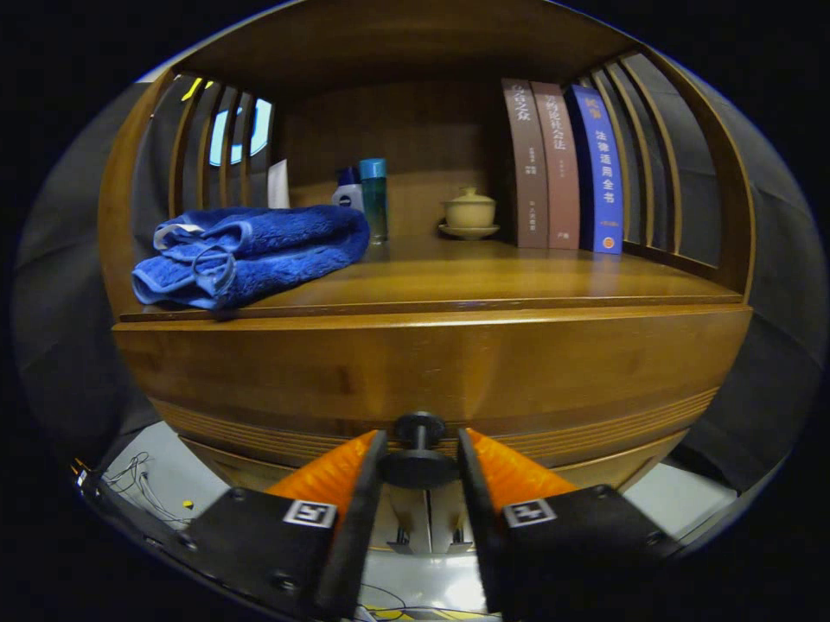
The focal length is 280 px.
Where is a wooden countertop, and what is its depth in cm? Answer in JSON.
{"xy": [504, 281], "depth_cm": 15.4}
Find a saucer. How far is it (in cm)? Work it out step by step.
Position in the image: (469, 233)
Edge pixels: (442, 231), (494, 232)
Size in pixels = sqrt((494 - 442)**2 + (232 - 231)**2) = 52 px
Real size ~ 6.9 cm
Distance from the camera = focal length * real size / size in pixels = 280 * 6.9 / 52 = 37.2 cm
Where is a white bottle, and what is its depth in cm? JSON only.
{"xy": [348, 194], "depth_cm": 37.1}
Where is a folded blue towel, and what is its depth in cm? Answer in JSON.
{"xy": [250, 253], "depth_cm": 14.9}
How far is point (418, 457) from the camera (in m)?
0.10
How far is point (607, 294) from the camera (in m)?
0.12
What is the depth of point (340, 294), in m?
0.14
